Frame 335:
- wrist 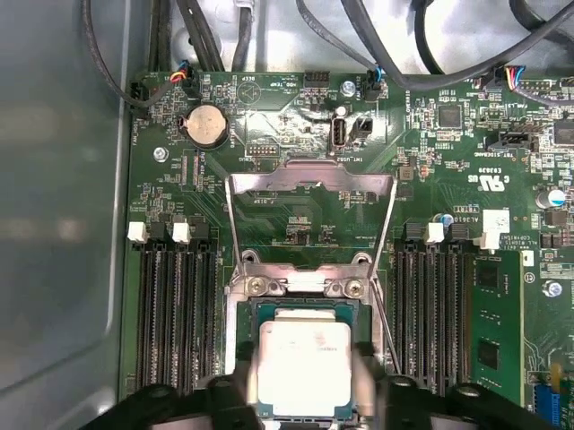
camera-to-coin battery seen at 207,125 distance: 17.5 centimetres
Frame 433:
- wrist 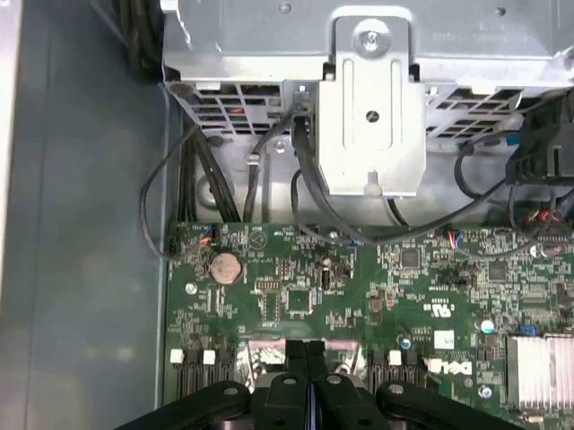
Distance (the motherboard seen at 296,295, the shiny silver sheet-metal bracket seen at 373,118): 12.7 centimetres
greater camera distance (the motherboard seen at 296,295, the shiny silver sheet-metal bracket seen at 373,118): the motherboard
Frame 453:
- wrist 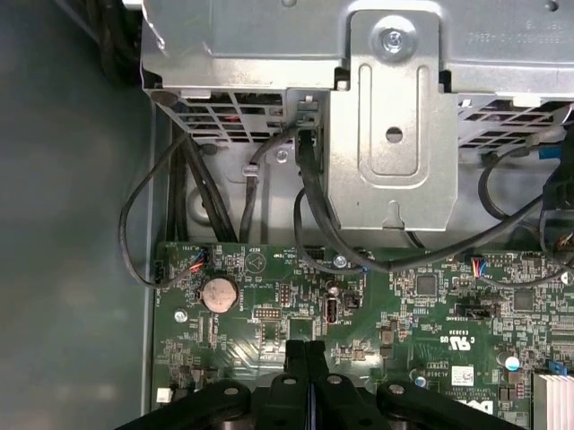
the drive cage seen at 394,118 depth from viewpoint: 13.3 centimetres
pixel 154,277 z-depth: 20.7 centimetres
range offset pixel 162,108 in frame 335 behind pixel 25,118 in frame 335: 6.9 centimetres
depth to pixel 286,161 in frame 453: 22.9 centimetres
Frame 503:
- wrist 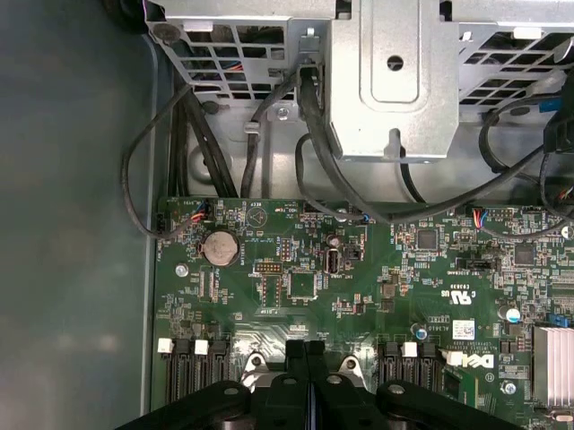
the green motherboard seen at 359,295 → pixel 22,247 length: 16.6 centimetres
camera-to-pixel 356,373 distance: 20.7 centimetres
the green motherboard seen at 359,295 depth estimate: 21.1 centimetres
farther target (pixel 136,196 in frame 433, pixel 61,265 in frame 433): pixel 136,196 in frame 433
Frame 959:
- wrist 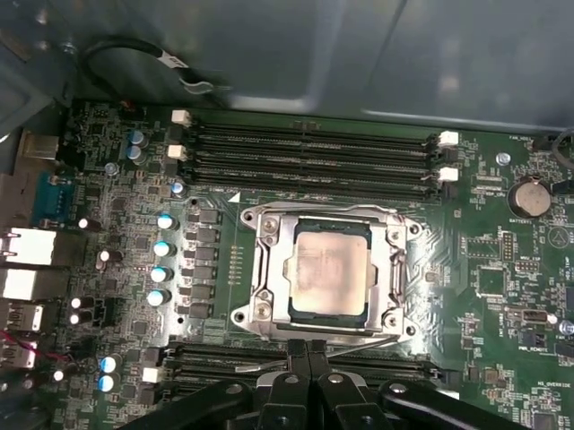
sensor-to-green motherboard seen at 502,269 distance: 20.0 centimetres
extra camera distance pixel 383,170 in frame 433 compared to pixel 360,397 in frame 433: 5.8 centimetres
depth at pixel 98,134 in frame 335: 15.7 centimetres
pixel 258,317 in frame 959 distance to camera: 18.8 centimetres
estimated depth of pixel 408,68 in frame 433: 16.5 centimetres
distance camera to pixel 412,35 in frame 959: 13.8 centimetres
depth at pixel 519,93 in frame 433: 17.2 centimetres
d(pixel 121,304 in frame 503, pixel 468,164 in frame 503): 22.0 centimetres
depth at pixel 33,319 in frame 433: 10.9 centimetres
